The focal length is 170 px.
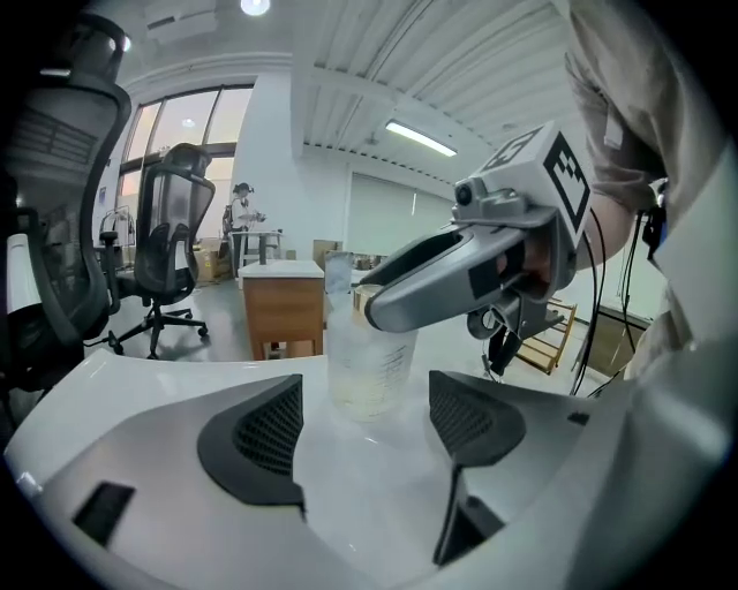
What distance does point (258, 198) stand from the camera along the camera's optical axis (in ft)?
8.61

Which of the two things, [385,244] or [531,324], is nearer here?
[531,324]

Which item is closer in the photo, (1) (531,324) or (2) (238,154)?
(1) (531,324)

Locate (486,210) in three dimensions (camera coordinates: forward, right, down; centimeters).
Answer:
(12.0, 9.6, -6.9)

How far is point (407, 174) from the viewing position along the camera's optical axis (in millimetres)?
3527

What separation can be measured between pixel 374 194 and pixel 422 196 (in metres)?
1.31

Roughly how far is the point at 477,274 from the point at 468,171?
439.4 cm

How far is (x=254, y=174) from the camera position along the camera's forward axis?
2445 mm

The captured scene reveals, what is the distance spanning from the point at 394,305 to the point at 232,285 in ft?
9.02

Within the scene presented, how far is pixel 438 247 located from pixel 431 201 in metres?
4.77

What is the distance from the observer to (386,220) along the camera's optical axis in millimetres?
3755

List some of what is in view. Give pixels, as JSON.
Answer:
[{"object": "bottle", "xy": [367, 357]}]

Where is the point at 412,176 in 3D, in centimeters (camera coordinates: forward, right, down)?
(358.2, 99.4, -274.7)

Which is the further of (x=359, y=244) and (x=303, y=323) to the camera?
(x=359, y=244)

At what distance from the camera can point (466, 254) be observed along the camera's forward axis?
0.346 ft

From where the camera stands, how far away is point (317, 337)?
908mm

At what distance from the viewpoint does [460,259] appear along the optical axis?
0.341 ft

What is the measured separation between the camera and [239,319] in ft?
4.00
